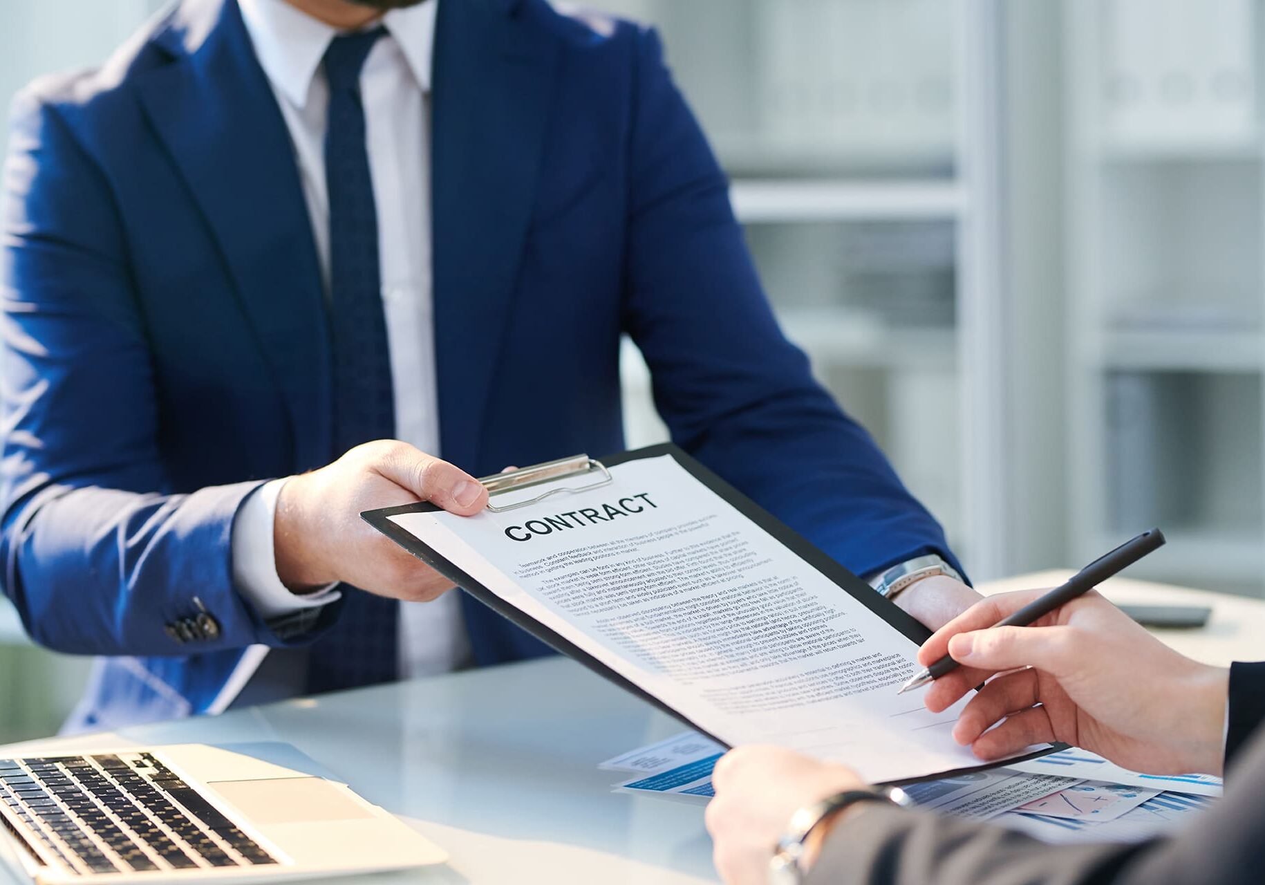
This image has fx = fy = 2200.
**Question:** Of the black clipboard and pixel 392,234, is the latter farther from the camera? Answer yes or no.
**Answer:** Yes.

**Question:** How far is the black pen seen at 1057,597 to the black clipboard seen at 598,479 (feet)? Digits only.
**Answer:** 0.7

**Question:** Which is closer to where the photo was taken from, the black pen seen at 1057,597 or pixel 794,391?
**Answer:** black pen seen at 1057,597

